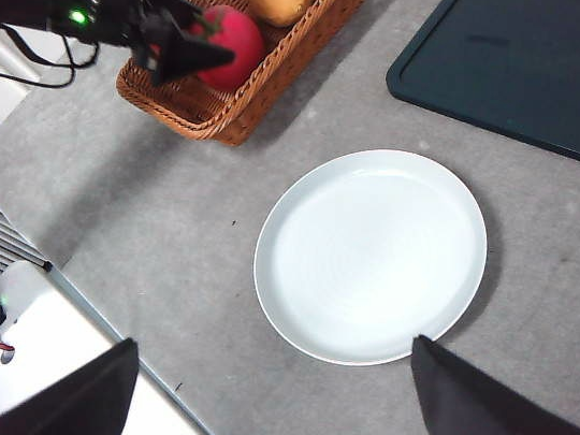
Prompt: To get the tomato at [235, 46] straight ahead of the gripper, up or down in its camera view?
Response: Up.

Prompt: Would the hand remain short of the basket at [235, 109] following a 80 cm forward move along its axis?
Response: No.

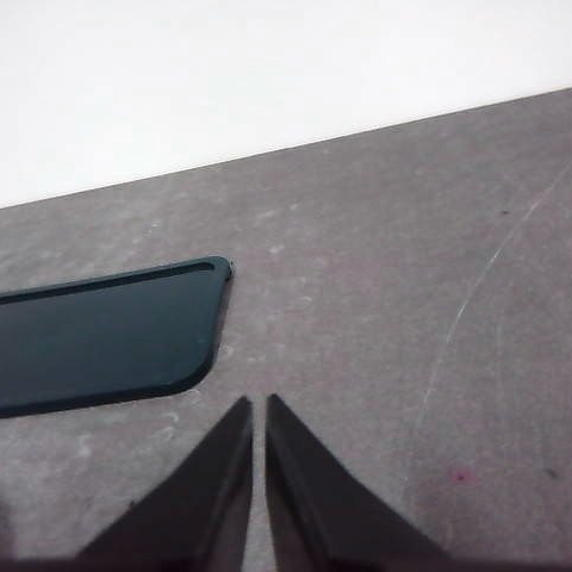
Prompt: Would the hand remain short of the black tray at [57, 346] following a 50 cm forward move along its axis?
Response: No.

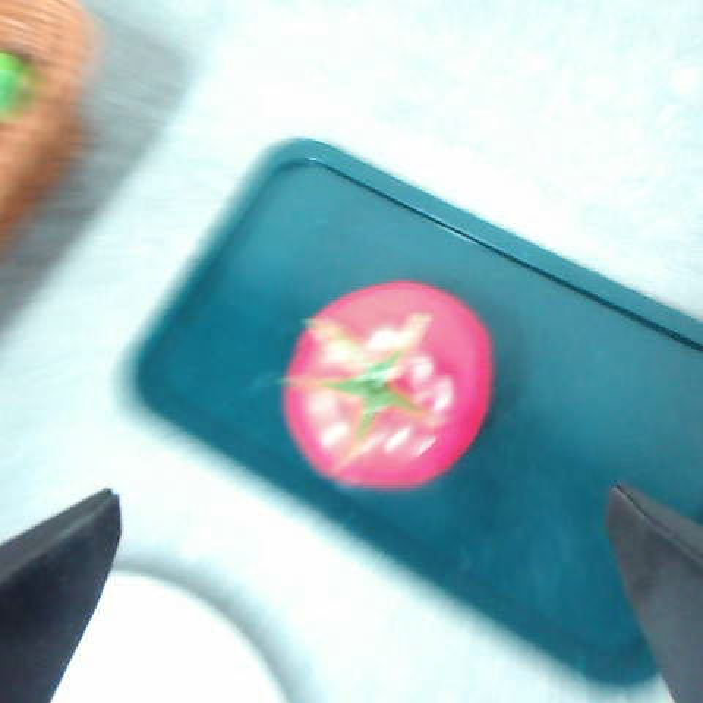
Prompt: Would the hand remain short of the tray at [617, 441] following a 6.9 cm forward move along its axis?
Response: Yes.

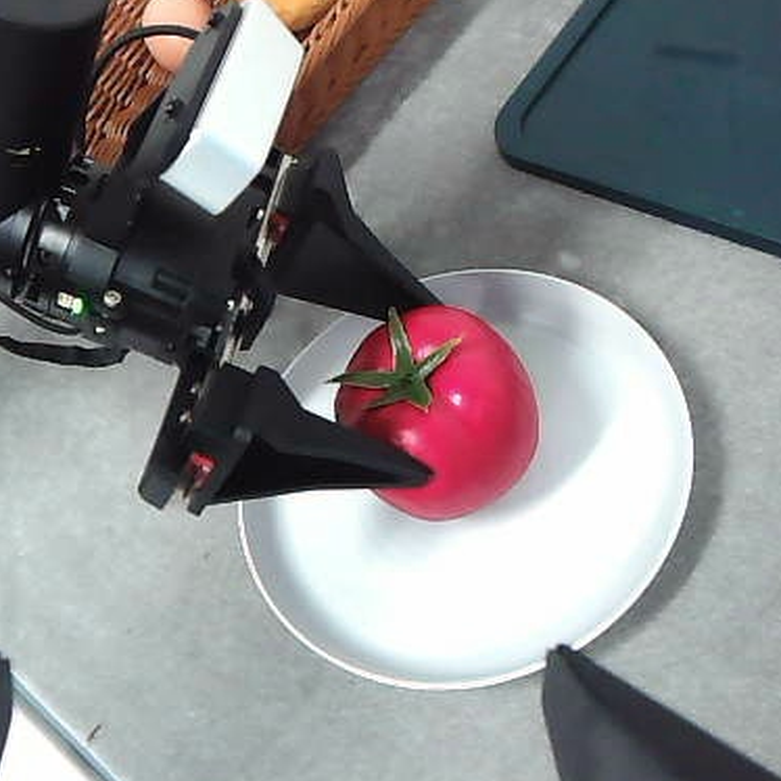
Prompt: Would the hand remain short of the tomato at [450, 414] following a 40 cm forward move along its axis?
Response: No.

